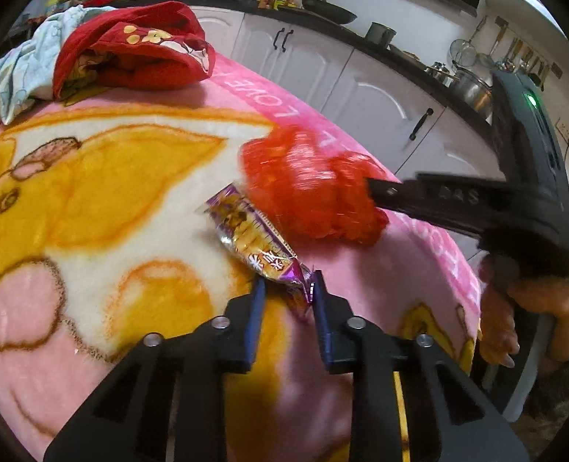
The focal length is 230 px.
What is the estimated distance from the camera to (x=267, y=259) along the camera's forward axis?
0.351ft

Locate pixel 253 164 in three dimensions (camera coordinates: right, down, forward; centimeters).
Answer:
(-1.6, -3.5, 11.5)

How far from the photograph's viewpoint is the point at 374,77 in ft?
1.94

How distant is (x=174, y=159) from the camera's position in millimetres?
151

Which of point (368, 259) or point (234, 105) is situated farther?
point (234, 105)

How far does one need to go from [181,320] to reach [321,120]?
0.981 feet

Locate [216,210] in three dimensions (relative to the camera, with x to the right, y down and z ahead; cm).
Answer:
(-3.6, -1.1, 11.5)

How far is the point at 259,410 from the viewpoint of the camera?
0.08 meters

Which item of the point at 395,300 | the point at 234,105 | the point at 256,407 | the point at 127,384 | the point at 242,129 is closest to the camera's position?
the point at 127,384

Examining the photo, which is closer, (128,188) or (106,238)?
(106,238)

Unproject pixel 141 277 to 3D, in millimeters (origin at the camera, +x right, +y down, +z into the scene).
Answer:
(-73, 24, 97)

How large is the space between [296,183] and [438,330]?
166mm

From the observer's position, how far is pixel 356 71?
2.062 feet

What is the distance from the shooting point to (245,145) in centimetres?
12.1

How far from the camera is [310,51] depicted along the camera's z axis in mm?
719

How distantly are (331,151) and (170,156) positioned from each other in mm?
169

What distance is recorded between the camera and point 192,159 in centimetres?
15.7

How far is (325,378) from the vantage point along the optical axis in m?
0.10

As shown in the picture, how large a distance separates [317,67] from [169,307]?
38.09 inches

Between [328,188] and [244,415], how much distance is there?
124mm

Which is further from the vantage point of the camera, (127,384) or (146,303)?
(146,303)

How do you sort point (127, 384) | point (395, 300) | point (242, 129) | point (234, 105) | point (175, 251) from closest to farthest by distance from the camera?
point (127, 384), point (175, 251), point (395, 300), point (242, 129), point (234, 105)

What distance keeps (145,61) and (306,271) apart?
0.27 meters
